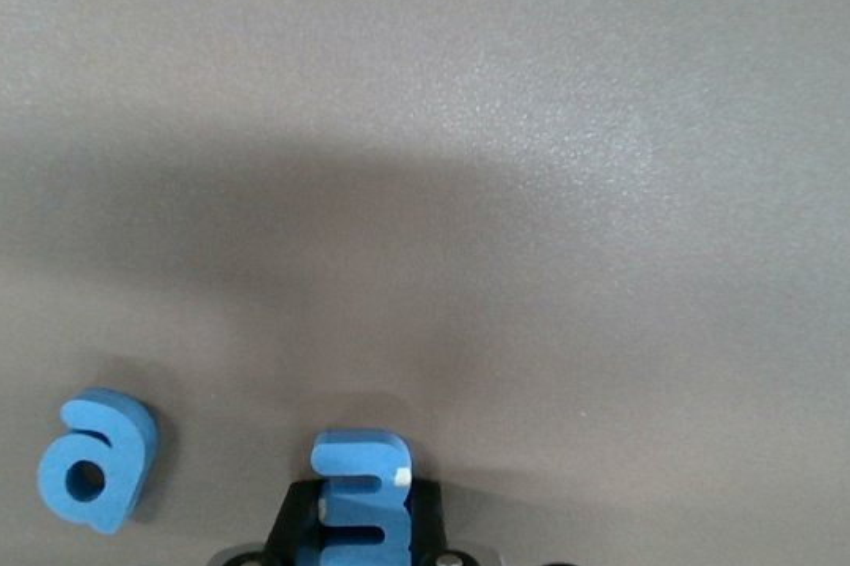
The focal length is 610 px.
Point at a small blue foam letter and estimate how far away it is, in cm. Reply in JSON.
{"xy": [93, 470], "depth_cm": 15.4}
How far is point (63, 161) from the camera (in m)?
0.139
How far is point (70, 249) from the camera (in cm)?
14.3
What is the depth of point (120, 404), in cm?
14.7
